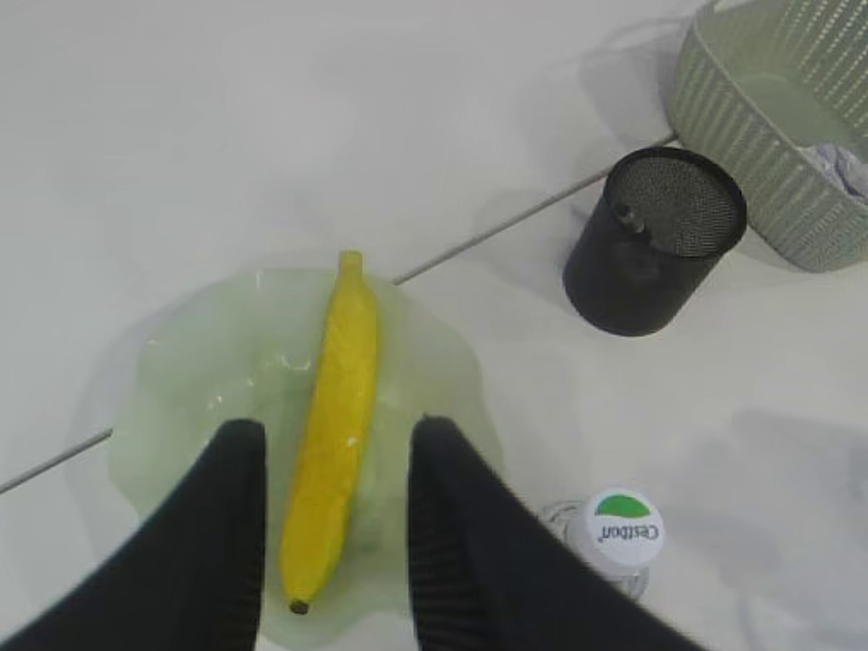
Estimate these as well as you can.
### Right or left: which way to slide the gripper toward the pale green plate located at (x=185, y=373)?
left

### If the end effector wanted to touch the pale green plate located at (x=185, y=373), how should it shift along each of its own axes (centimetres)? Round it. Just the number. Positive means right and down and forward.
(-9, 18, 35)

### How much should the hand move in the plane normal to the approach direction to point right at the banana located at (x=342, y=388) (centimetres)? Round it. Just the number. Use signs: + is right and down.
(1, 18)

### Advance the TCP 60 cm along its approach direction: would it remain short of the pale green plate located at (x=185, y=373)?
No

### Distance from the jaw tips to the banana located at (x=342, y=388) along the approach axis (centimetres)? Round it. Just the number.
34

